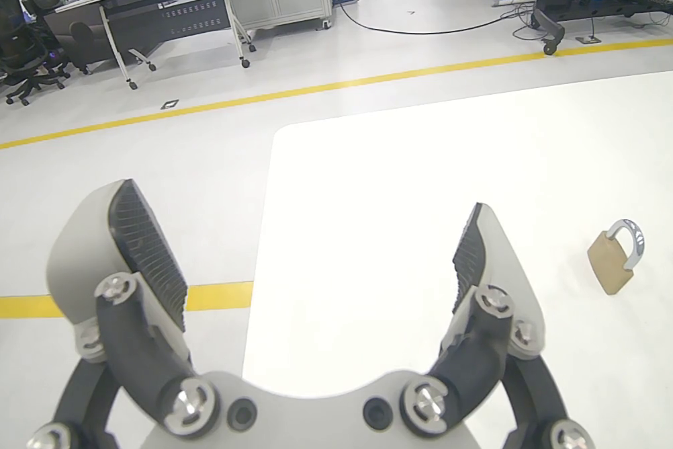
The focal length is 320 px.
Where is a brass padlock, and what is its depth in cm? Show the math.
Location: (614, 267)
Edge pixels: (598, 235), (631, 269)
Size in the image = sqrt((631 - 598)^2 + (269 - 235)^2) = 47 px
True size: about 3.9 cm
Distance = focal length * true size / size in the image = 320 * 3.9 / 47 = 26.6 cm
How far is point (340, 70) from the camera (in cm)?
230.2
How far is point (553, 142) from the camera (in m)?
0.399
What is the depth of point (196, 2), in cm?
251.3
